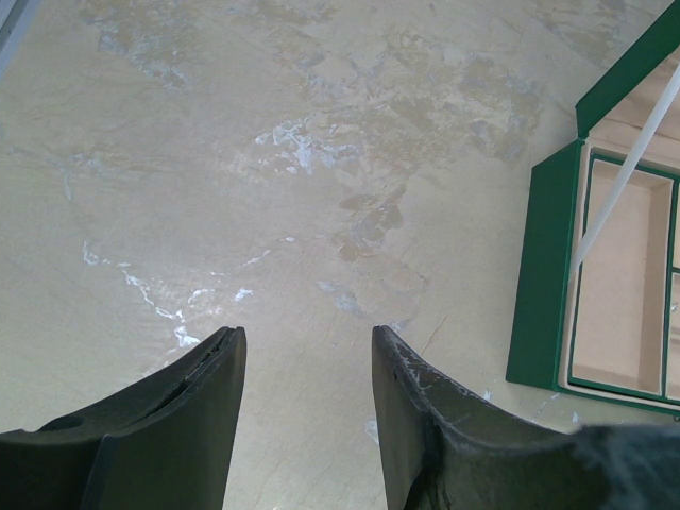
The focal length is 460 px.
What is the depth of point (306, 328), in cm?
32.3
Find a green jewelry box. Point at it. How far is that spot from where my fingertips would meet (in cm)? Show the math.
Where the fingertips would meet: at (306, 337), depth ≈ 14.8 cm
Green jewelry box: at (632, 337), depth ≈ 30.6 cm
Forward = object depth − fingertip depth = 30.6 − 14.8 = 15.8 cm
Right of the fingertips ≈ 21.2 cm
Down from the fingertips ≈ 2.8 cm
Straight-line distance = √(forward² + right² + down²) = √(15.8² + 21.2² + 2.8²) = 26.6 cm
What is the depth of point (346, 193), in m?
0.343
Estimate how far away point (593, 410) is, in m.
0.340
